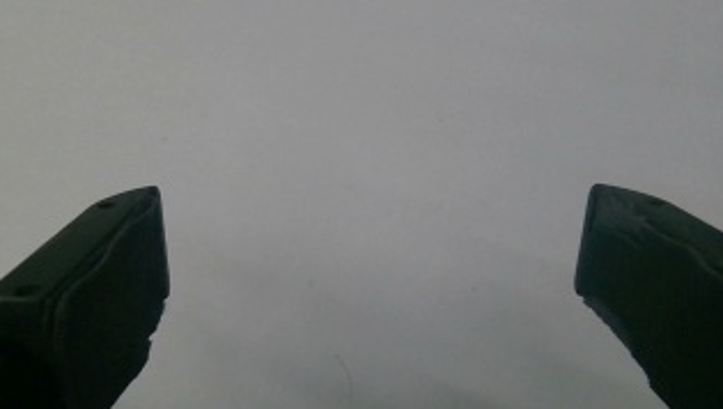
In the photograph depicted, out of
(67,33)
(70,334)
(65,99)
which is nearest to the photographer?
(70,334)

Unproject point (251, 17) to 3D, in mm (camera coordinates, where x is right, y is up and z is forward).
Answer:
(-52, 89, 228)

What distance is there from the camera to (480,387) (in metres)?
0.13

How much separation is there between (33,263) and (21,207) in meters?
0.12

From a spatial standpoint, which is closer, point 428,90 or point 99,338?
point 99,338

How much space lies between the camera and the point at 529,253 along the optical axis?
149 mm

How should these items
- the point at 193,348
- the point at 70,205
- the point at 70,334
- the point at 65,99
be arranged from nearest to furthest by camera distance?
1. the point at 70,334
2. the point at 193,348
3. the point at 70,205
4. the point at 65,99

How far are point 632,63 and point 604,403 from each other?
0.464ft

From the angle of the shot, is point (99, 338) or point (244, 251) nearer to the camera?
point (99, 338)

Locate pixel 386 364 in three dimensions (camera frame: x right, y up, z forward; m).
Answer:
(0.006, -0.040, 0.129)

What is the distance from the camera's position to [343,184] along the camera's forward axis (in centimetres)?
16.6

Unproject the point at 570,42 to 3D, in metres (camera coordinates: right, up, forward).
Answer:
(0.089, 0.069, 0.214)

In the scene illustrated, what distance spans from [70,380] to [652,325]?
8.3 centimetres

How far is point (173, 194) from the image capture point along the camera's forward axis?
0.16 m

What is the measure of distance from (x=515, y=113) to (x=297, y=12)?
0.11 metres

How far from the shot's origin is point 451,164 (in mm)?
171

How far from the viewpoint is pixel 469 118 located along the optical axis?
185mm

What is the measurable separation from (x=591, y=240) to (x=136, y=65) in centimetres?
19.1

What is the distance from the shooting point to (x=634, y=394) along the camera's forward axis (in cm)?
12.6

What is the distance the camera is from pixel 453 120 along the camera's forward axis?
0.18m

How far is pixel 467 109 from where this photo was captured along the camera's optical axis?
188 millimetres

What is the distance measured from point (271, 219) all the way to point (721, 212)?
138mm

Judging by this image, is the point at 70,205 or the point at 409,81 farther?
the point at 409,81
